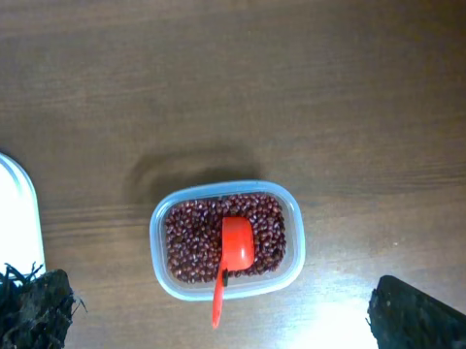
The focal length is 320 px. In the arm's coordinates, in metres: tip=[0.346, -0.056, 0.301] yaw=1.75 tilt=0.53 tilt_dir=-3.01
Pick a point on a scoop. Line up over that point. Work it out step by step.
Scoop: pixel (238, 236)
Spot straight below the gripper: (219, 228)
Offset right in the image ≈ 0.020 m
Offset up in the image ≈ -0.006 m
Image right, in the arm's axes = (cos(yaw), sin(yaw)) = (cos(1.75), sin(1.75)) = (-0.178, 0.984)
Image up, in the arm's axes = (-sin(yaw), cos(yaw)) = (-0.984, -0.178)
Move = offset right * image right + offset up * image up = 0.020 * (-0.178, 0.984) + (-0.006) * (-0.984, -0.178) = (0.002, 0.021) m
New position = tip + move = (0.346, -0.056) + (0.002, 0.021) = (0.348, -0.035) m
Length of the move = sqrt(0.002^2 + 0.021^2) = 0.021 m
Lined up before moving (within 0.02 m)? 0.021 >= 0.02, so no
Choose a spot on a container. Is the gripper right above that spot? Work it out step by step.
Container: pixel (254, 285)
Spot straight below the gripper: (219, 228)
Offset right in the image ≈ 0.038 m
Offset up in the image ≈ -0.058 m
Image right, in the arm's axes = (cos(yaw), sin(yaw)) = (cos(1.75), sin(1.75)) = (-0.178, 0.984)
Image up, in the arm's axes = (-sin(yaw), cos(yaw)) = (-0.984, -0.178)
Move = offset right * image right + offset up * image up = 0.038 * (-0.178, 0.984) + (-0.058) * (-0.984, -0.178) = (0.050, 0.048) m
New position = tip + move = (0.346, -0.056) + (0.050, 0.048) = (0.396, -0.008) m
Length of the move = sqrt(0.050^2 + 0.048^2) = 0.069 m
Lined up (within 0.02 m)? 0.069 >= 0.02, so no
